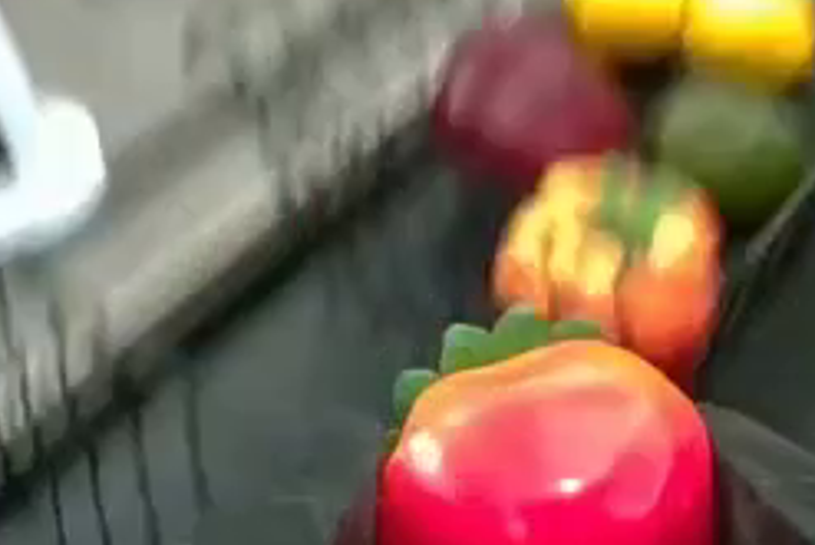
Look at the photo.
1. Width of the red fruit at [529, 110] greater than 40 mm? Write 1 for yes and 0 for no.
1
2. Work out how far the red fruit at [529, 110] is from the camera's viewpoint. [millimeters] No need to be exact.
431
